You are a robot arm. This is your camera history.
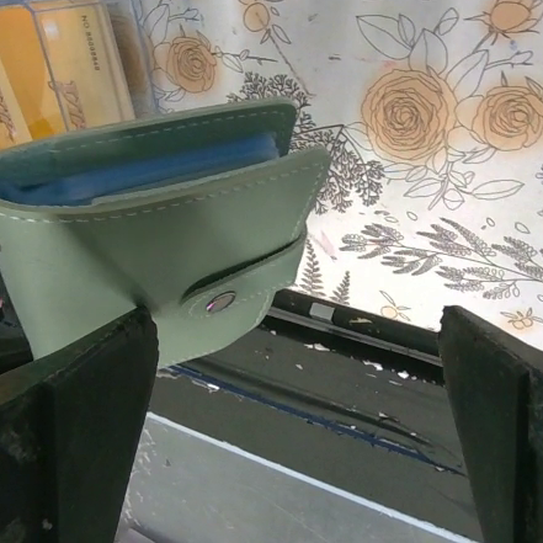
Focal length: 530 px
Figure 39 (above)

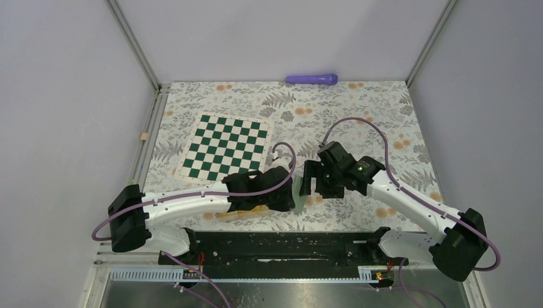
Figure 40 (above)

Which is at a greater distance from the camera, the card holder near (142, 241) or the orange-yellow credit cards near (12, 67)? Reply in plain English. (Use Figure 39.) The orange-yellow credit cards is the more distant one.
